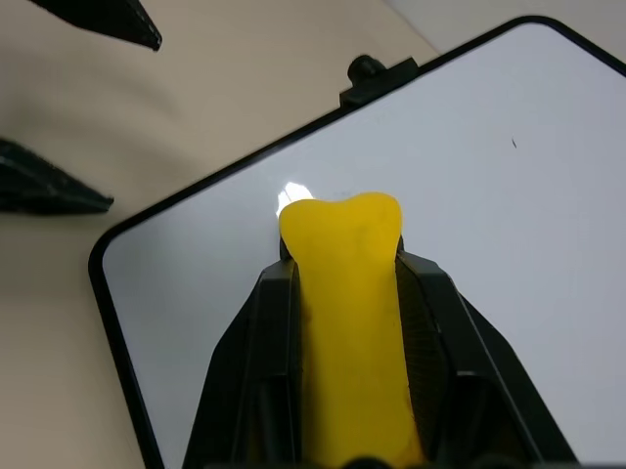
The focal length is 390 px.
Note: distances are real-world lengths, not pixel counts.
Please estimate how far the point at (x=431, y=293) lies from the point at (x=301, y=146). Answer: Approx. 7.3 cm.
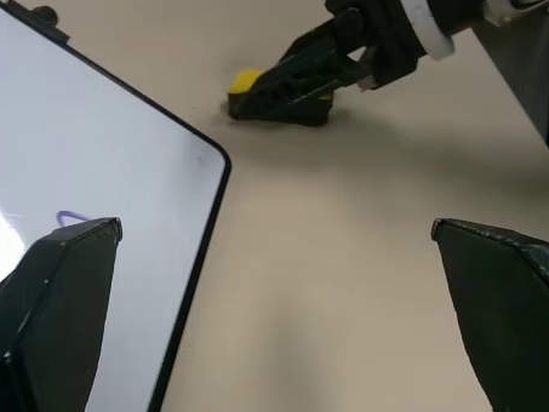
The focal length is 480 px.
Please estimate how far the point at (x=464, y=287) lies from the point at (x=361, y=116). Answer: Approx. 25.7 cm.
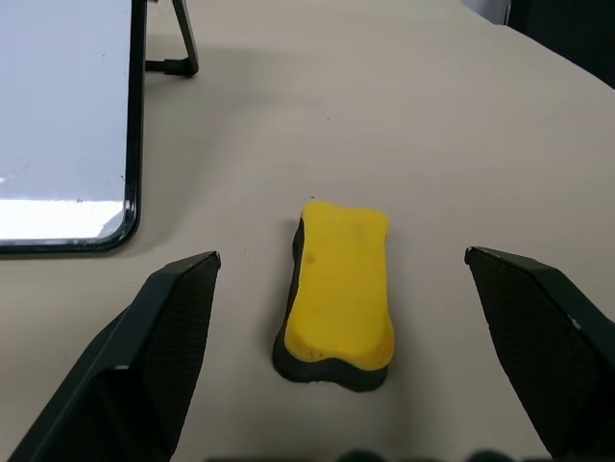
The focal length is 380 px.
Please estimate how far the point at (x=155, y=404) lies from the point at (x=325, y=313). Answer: Approx. 6.0 cm.
